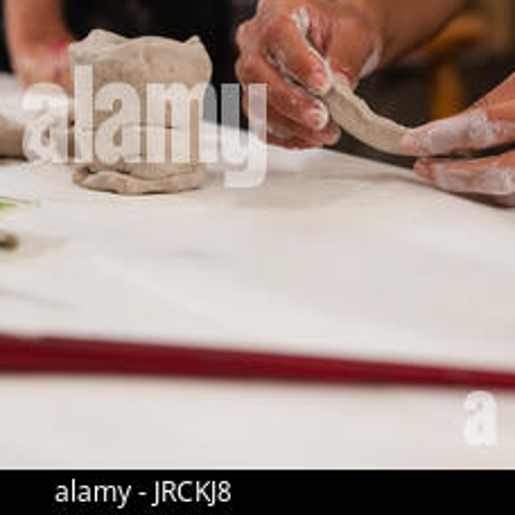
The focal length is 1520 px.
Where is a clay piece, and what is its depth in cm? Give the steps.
Position in the image: (147, 118)
Endpoints: (134, 39), (147, 193)
Apparent size = √((147 - 134)² + (193 - 39)²) = 155 px
Actual size ≈ 8.0 cm
Depth = focal length × actual size / apparent size = 1520 × 8.0 / 155 = 78.5 cm
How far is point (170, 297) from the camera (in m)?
0.650
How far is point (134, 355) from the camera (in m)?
0.588
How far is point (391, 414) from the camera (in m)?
0.572
